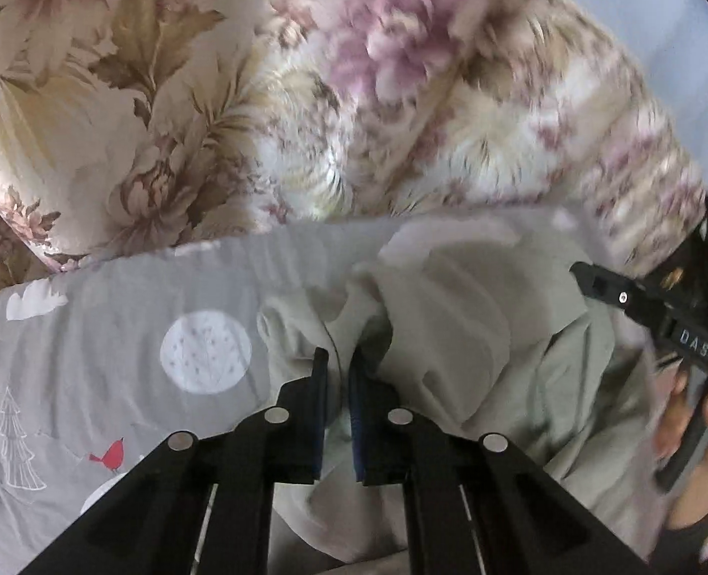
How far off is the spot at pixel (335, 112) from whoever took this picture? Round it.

0.21 meters.

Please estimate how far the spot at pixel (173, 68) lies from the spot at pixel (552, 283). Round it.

0.28 meters.

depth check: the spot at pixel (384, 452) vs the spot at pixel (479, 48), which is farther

The spot at pixel (479, 48).

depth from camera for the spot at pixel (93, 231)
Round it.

0.16 meters.

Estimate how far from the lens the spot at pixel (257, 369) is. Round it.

0.18 meters.

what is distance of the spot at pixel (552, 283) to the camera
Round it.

0.16 meters.

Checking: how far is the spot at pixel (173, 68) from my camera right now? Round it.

0.14 meters.

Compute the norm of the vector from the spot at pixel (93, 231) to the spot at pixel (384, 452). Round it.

0.22 meters.

